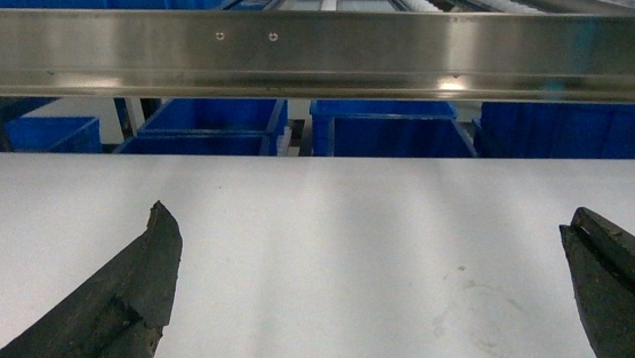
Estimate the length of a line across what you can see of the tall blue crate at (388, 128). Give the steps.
Actual span ≈ 39.7 cm
Endpoints: (313, 127), (460, 130)
Apparent span = sqrt((460 - 313)^2 + (130 - 127)^2) = 147 px
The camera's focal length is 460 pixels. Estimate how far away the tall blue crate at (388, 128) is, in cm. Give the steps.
Depth = focal length * actual span / apparent span = 460 * 39.7 / 147 = 124.2 cm
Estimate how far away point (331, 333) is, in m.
0.37
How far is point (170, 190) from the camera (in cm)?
52.5
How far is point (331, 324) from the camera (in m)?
0.38
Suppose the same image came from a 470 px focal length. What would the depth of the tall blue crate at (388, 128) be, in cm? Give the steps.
Depth = focal length * actual span / apparent span = 470 * 39.7 / 147 = 126.9 cm
